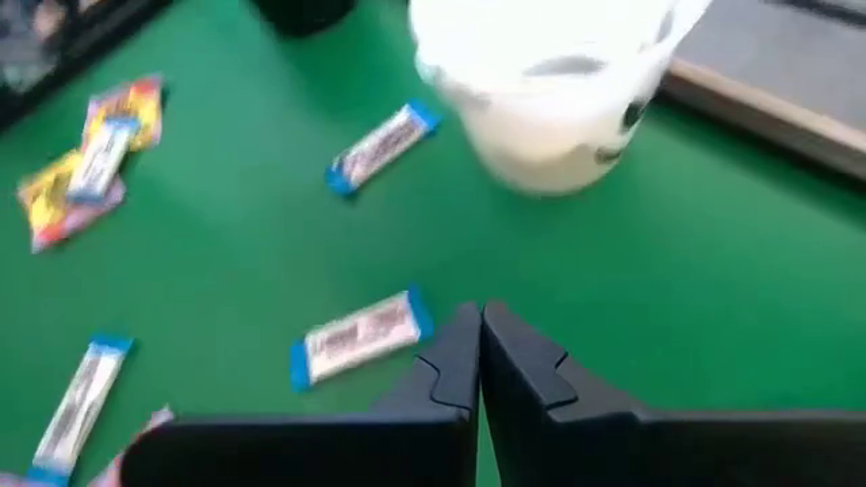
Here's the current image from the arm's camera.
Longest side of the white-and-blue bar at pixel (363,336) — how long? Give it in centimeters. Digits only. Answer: 9.2
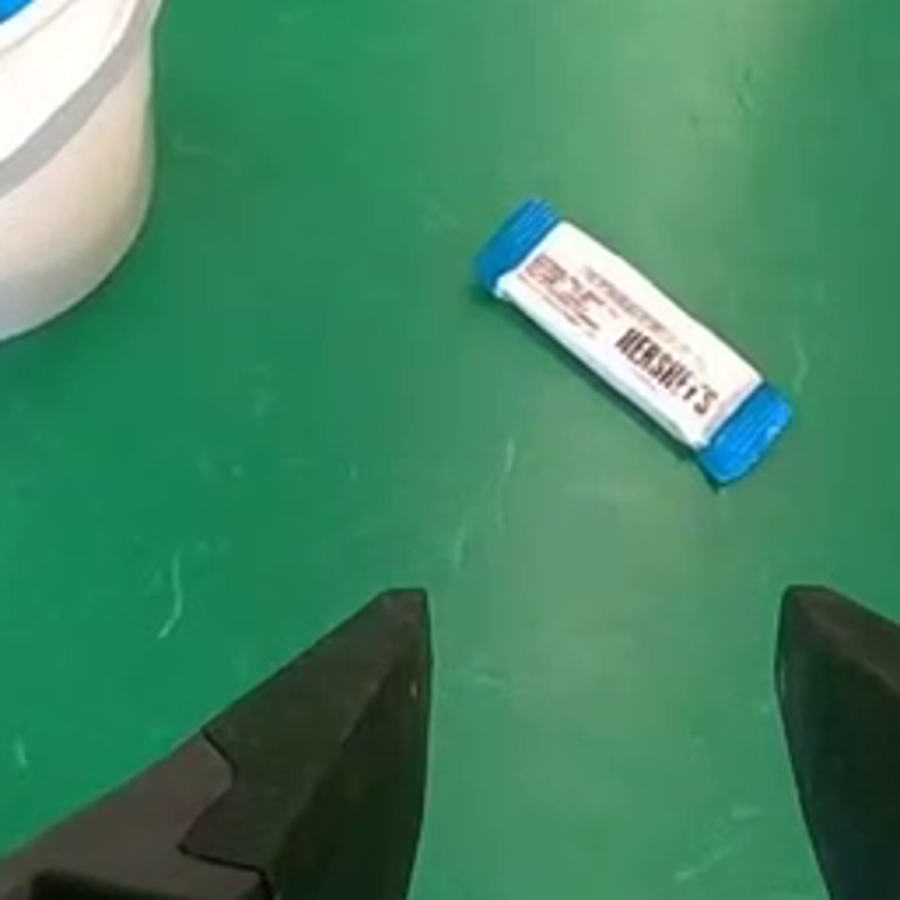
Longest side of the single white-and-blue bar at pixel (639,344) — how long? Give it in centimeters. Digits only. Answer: 9.6
